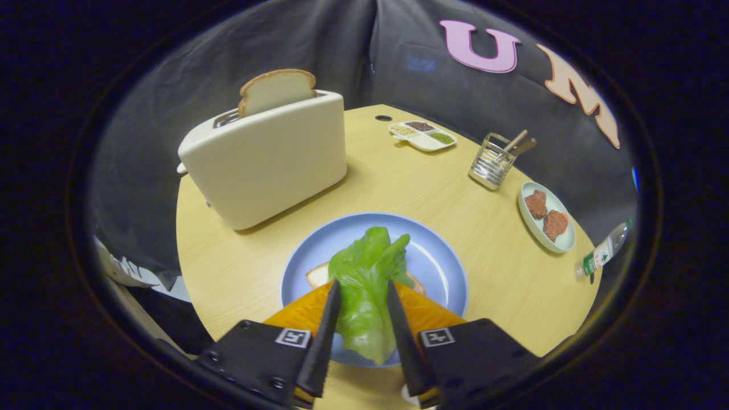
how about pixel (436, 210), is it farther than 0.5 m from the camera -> no
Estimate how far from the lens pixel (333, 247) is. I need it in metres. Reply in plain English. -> Looks like 0.219 m.
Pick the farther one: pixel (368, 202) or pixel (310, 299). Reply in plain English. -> Pixel (368, 202) is the more distant one.
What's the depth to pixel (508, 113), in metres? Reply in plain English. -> Maybe 0.382 m.
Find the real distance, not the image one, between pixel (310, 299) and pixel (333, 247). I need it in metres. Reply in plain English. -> roughly 0.112 m
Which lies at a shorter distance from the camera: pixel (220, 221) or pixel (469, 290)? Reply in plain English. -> I'd say pixel (469, 290).
